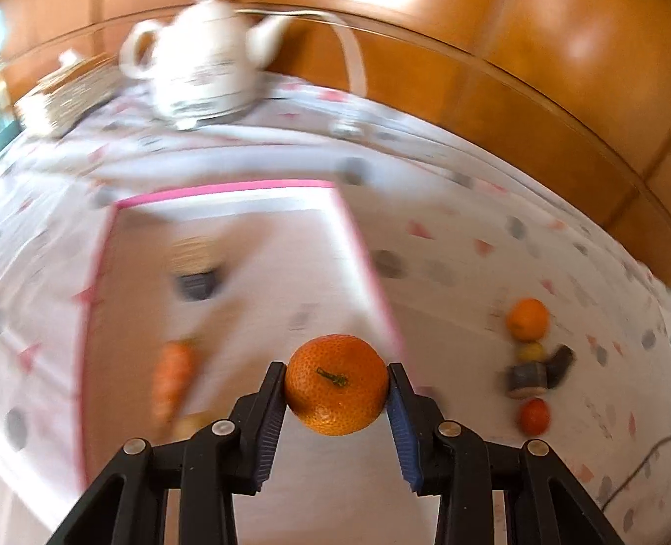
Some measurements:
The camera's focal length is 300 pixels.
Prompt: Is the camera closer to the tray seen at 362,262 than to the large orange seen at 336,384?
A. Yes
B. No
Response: B. No

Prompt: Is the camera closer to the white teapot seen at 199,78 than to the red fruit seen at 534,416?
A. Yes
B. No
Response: B. No

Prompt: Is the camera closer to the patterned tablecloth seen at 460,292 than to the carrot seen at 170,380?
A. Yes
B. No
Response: B. No

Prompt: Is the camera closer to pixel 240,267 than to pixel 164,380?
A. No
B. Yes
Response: A. No

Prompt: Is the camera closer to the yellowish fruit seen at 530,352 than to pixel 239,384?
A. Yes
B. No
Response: B. No

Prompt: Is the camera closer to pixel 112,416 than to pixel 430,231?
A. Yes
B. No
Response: A. Yes

